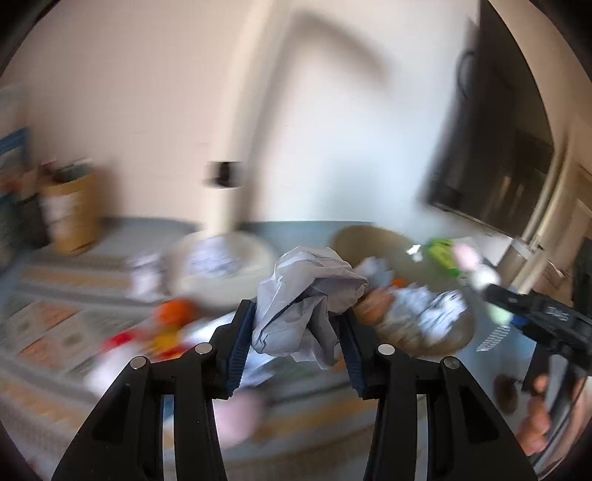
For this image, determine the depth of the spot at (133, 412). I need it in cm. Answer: ~4.0 centimetres
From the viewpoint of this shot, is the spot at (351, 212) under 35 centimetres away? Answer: No
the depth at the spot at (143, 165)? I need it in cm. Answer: ~28.0 centimetres
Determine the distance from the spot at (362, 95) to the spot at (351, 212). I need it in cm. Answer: ~23.0 centimetres
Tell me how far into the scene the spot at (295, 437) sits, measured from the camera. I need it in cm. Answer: ~14.9 centimetres
